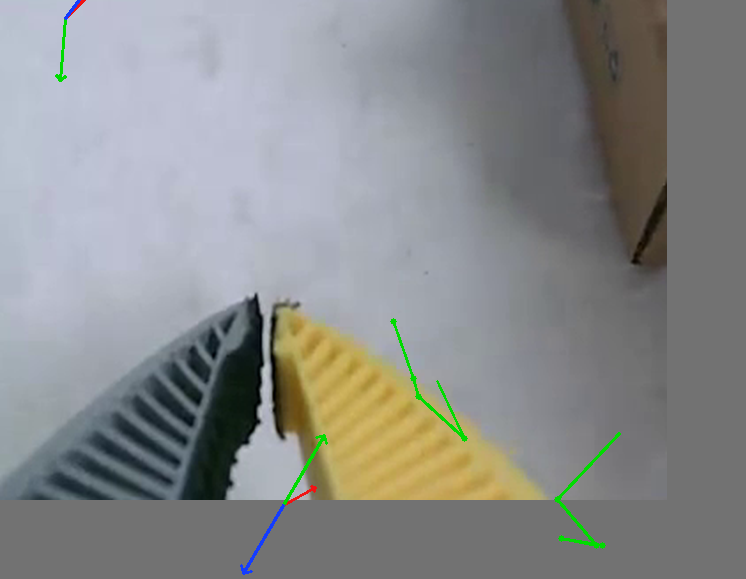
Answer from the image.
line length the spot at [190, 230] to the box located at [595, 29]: 0.12 m
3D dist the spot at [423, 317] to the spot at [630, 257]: 0.05 m
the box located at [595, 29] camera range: 0.21 m
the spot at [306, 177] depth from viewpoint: 0.23 m
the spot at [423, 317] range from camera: 0.20 m
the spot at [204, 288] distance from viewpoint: 0.21 m
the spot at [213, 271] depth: 0.22 m
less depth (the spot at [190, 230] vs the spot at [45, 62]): The spot at [190, 230]
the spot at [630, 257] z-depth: 0.20 m
